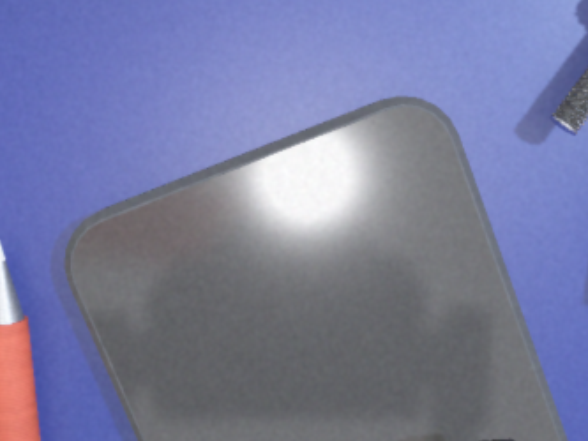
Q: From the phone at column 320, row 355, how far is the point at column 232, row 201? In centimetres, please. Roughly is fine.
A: 3 centimeters
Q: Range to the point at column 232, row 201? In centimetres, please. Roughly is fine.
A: 15 centimeters
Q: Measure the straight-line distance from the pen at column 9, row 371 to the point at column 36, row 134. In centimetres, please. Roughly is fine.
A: 5 centimeters
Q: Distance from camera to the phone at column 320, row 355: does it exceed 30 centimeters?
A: no
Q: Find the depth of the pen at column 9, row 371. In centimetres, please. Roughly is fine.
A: 16 centimeters
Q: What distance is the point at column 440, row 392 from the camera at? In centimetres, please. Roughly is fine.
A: 16 centimeters
